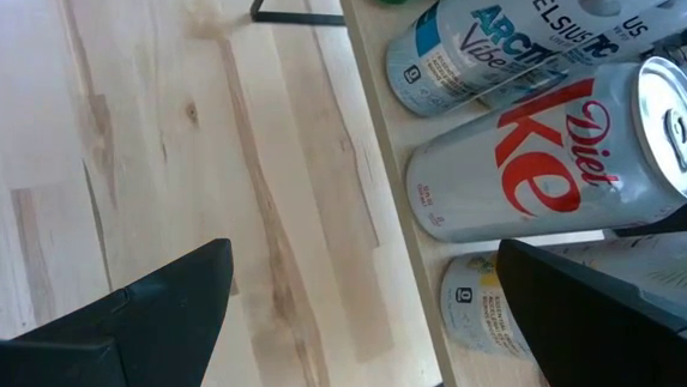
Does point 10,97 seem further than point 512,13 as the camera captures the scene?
Yes

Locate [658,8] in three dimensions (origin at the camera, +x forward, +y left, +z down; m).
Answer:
(0.185, -0.150, -0.087)

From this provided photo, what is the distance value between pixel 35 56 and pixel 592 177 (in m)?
0.354

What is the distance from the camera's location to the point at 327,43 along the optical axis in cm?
41.0

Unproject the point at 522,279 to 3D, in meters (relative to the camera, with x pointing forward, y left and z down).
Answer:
(0.096, -0.044, 0.021)

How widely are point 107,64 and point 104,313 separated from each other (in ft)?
0.989

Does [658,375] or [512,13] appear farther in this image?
[512,13]

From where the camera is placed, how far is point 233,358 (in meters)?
0.303

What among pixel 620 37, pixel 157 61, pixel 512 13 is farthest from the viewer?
pixel 157 61

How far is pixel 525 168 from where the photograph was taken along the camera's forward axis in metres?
0.159

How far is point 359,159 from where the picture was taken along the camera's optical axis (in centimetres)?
39.9

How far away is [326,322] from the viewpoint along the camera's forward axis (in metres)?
0.347

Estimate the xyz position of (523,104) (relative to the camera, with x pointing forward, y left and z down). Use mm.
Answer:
(169, -78, -38)

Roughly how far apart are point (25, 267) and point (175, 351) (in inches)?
9.78

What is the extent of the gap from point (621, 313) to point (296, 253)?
295 millimetres

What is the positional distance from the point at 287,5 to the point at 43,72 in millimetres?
224

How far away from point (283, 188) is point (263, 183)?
19 millimetres

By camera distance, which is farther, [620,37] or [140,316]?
[620,37]

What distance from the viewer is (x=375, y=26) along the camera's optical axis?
24.4 cm

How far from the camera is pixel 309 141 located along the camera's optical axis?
1.231 ft

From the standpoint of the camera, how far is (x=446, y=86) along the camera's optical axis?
21.2cm

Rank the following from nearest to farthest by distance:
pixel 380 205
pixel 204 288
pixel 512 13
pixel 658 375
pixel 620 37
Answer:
pixel 658 375 < pixel 204 288 < pixel 512 13 < pixel 620 37 < pixel 380 205

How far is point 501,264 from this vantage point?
0.107 meters
